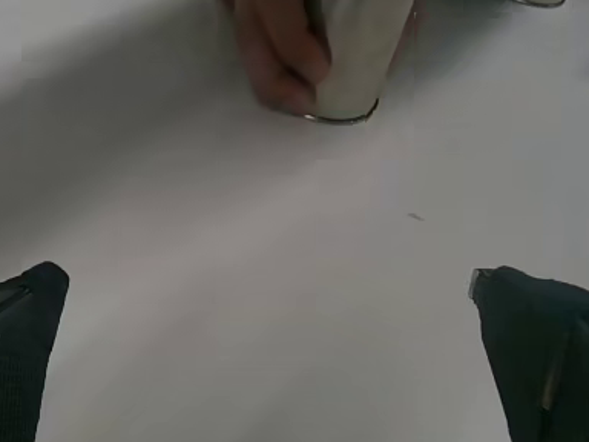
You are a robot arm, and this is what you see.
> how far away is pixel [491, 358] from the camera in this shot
Approx. 0.103 m.
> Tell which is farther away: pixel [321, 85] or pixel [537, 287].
Pixel [321, 85].
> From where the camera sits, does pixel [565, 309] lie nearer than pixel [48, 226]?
Yes.
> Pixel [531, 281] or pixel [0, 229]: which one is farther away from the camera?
Pixel [0, 229].
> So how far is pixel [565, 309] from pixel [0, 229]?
Approx. 0.206 m.
